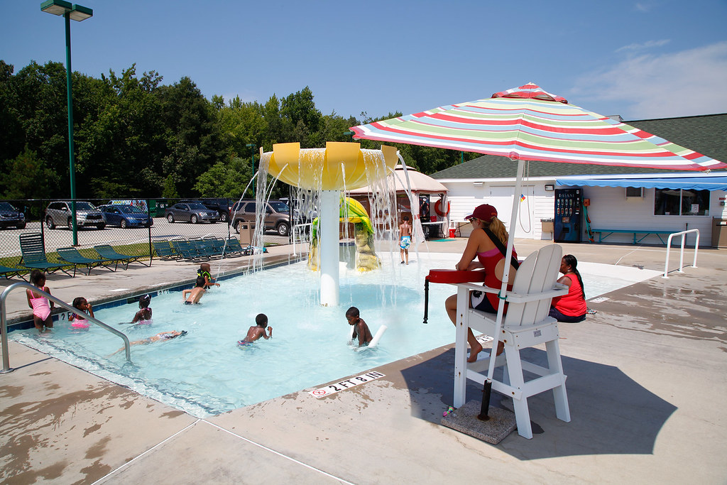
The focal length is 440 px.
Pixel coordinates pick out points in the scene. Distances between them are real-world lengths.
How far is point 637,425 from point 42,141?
52.7 m

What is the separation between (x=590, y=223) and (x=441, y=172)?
30.3ft

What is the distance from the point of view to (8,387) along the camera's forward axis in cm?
444

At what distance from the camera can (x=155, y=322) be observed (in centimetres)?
798

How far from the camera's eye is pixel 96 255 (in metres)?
15.2

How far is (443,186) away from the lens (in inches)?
904

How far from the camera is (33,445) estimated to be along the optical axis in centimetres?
335

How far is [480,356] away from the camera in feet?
15.8

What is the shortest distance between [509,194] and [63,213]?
88.5 ft

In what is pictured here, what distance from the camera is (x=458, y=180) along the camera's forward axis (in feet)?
80.4

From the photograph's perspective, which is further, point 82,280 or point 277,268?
point 277,268

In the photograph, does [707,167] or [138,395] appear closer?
[707,167]

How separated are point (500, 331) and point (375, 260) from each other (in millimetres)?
9284

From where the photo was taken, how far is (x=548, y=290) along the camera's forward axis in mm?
3869

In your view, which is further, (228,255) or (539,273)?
(228,255)

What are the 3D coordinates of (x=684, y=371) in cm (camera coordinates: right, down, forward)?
(353, 141, 489)

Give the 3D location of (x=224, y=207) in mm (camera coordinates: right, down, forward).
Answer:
(-12126, -3039, 38844)

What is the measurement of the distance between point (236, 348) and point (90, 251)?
40.9ft

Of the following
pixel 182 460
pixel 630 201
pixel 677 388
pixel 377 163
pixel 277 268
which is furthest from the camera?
pixel 630 201

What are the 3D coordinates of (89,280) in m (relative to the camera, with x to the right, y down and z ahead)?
(-6.59, 0.92, 10.68)

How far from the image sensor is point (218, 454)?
10.4 feet

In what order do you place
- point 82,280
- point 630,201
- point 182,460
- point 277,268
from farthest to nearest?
point 630,201, point 277,268, point 82,280, point 182,460

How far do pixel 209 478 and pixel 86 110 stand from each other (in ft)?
180
